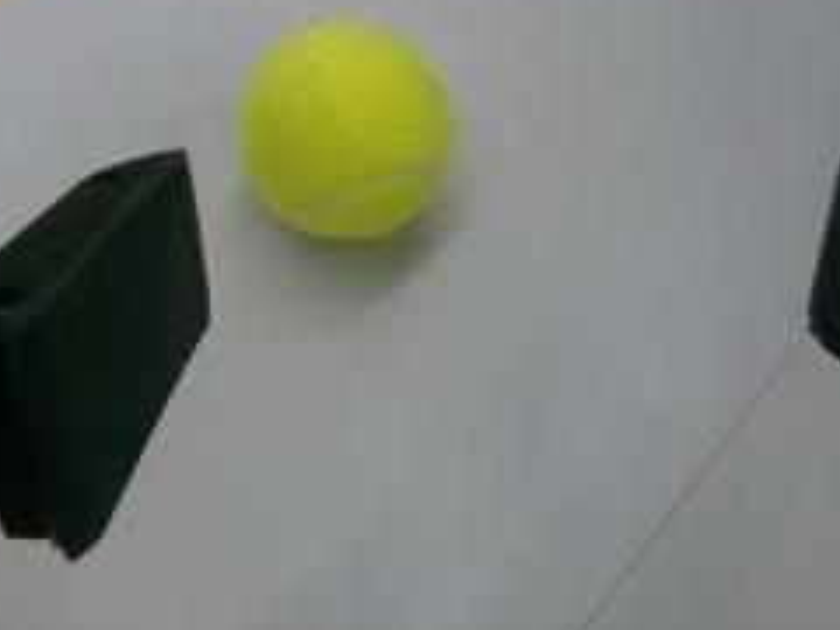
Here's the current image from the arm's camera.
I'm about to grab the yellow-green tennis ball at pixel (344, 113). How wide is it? approximately 6.1 cm
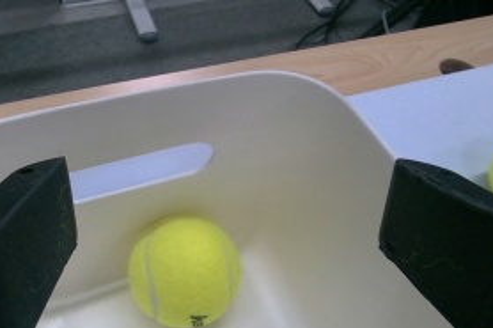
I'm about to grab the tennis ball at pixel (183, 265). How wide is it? approximately 6.2 cm
